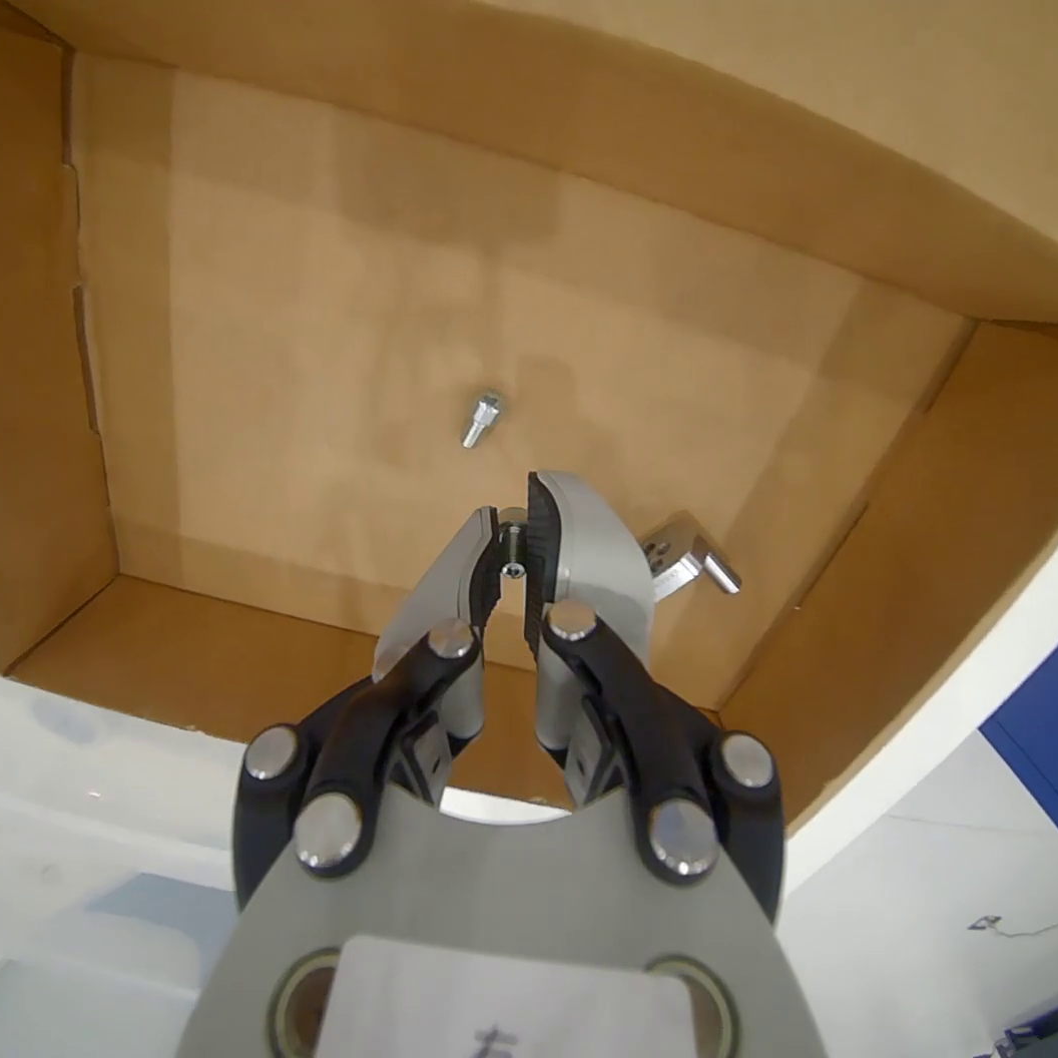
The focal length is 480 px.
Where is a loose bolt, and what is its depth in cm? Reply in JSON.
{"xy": [479, 418], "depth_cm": 16.9}
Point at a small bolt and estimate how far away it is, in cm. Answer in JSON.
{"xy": [510, 550], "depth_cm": 12.6}
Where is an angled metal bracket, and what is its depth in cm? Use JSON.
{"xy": [689, 567], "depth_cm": 17.6}
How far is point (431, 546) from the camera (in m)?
0.201
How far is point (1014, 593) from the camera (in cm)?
13.0
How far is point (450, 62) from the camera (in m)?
0.099
